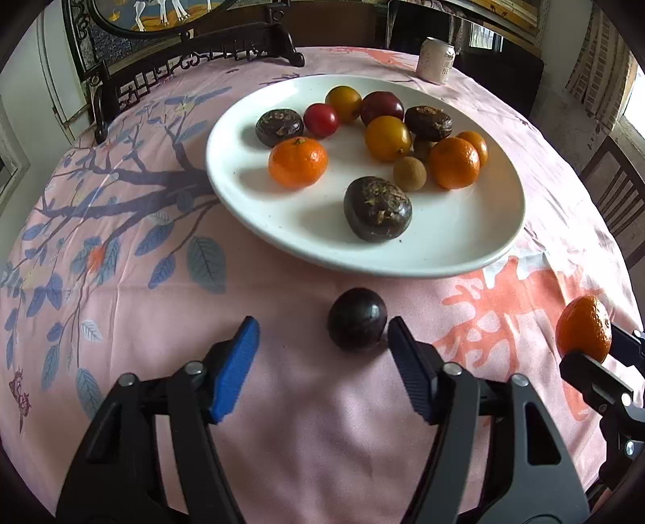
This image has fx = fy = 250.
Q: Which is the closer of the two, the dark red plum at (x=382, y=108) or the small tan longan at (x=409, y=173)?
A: The small tan longan is the nearer one.
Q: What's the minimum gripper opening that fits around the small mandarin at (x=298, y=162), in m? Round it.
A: Just about 0.04 meters.
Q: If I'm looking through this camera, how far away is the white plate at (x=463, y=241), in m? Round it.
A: It's 0.14 meters away.
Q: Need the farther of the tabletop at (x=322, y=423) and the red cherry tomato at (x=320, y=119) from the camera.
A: The red cherry tomato.
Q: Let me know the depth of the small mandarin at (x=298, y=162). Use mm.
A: About 143 millimeters.
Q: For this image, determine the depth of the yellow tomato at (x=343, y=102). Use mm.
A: It's 190 millimeters away.
